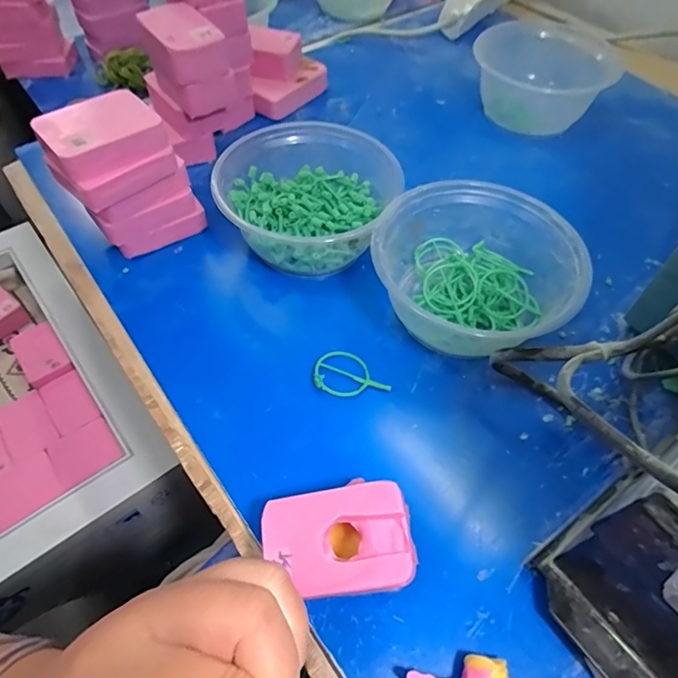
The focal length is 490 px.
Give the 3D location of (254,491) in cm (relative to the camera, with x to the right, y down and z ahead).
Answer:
(-4.8, 8.8, 28.0)

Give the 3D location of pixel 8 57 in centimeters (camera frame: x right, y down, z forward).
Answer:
(-35.7, -30.4, 52.9)

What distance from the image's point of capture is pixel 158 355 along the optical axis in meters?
0.33

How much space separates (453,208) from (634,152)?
0.25 m

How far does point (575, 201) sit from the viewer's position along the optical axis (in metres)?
0.44

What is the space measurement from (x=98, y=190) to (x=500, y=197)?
274 millimetres

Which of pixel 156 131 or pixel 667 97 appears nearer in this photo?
pixel 156 131

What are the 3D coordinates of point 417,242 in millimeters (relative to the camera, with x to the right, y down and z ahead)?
(58, -72, 365)

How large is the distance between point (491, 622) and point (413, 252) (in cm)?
24.1

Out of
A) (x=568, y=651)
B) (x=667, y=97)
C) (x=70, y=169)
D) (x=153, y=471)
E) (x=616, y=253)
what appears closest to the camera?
(x=568, y=651)

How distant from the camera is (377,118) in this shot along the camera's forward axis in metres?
0.51

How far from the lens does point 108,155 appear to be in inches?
12.55

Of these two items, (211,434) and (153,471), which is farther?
(153,471)

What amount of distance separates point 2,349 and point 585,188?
2.091 ft

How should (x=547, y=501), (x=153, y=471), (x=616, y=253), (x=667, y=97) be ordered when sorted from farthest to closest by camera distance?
1. (x=667, y=97)
2. (x=153, y=471)
3. (x=616, y=253)
4. (x=547, y=501)

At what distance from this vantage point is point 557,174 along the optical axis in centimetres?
46.0

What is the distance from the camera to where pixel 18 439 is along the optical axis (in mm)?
483

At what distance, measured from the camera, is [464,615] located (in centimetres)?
24.6

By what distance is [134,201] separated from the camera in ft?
1.14

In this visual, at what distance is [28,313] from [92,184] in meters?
0.34

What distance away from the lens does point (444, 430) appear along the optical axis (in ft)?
1.01

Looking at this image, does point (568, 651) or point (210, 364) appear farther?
point (210, 364)

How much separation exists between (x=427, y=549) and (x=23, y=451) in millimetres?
415
